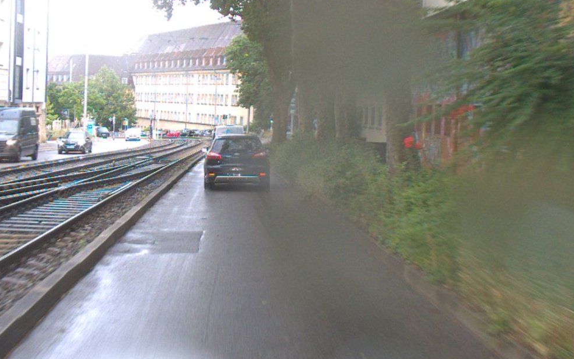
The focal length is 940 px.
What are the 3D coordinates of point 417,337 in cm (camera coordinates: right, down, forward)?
(96, 111, 705)

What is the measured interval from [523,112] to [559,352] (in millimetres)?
3052

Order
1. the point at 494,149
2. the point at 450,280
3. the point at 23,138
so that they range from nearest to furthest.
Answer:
the point at 450,280
the point at 494,149
the point at 23,138

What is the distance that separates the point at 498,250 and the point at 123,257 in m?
5.11

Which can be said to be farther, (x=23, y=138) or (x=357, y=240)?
(x=23, y=138)

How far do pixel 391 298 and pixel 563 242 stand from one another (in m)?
2.44

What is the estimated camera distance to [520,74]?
29.5ft

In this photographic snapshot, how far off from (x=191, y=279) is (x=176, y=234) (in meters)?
4.36

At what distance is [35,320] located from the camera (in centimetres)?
718

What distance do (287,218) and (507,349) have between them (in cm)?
950

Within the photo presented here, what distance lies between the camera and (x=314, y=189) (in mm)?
21683

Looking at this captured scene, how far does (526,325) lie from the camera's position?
21.7ft

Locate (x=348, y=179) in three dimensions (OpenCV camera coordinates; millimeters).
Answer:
(1109, 1, 17167)

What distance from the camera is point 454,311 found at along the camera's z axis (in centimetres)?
792

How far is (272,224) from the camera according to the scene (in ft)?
51.3

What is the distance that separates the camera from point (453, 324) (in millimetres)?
7473

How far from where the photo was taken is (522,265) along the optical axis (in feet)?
22.6

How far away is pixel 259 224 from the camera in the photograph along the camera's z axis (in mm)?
15529

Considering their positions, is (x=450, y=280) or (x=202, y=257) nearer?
(x=450, y=280)

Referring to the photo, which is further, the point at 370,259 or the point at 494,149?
the point at 370,259

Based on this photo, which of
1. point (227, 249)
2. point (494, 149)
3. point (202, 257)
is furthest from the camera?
point (227, 249)

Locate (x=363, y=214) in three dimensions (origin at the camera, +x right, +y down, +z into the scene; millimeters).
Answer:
(1174, 515, 14704)

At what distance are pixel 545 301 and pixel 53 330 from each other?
11.4ft
